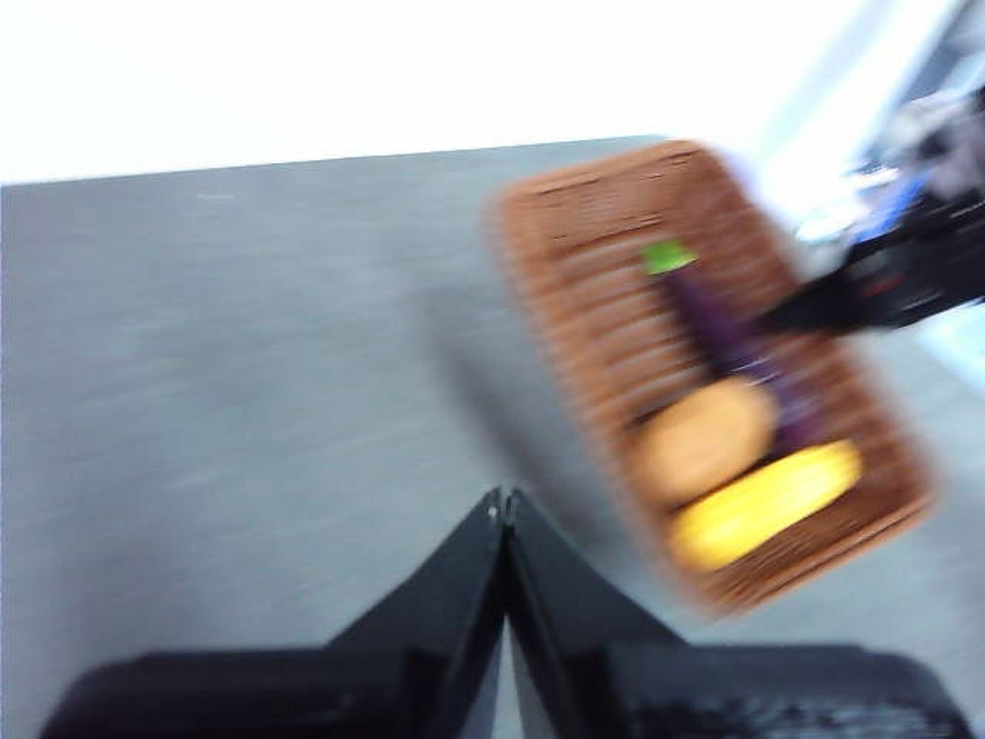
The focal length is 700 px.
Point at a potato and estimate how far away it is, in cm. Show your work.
Position in the image: (713, 434)
Edge pixels: (682, 399), (730, 478)
Span in the image = √((730 - 682)² + (478 - 399)²) = 92 px
Actual span ≈ 5.6 cm
Depth = focal length · actual span / span in the image = 700 · 5.6 / 92 = 42.6 cm
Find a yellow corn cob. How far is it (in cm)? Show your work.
Position in the image: (730, 522)
Edge pixels: (750, 473), (781, 529)
Span in the image = √((781 - 750)² + (529 - 473)²) = 64 px
Actual span ≈ 3.6 cm
Depth = focal length · actual span / span in the image = 700 · 3.6 / 64 = 39.4 cm
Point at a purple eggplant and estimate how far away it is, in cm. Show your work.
Position in the image: (730, 342)
Edge pixels: (710, 361), (753, 330)
Span in the image = √((753 - 710)² + (361 - 330)²) = 53 px
Actual span ≈ 3.8 cm
Depth = focal length · actual span / span in the image = 700 · 3.8 / 53 = 50.2 cm
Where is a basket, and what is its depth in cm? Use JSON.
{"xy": [579, 224], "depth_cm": 52.6}
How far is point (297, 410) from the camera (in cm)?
55.7
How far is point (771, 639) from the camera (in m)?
0.529
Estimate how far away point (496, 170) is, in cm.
89.0
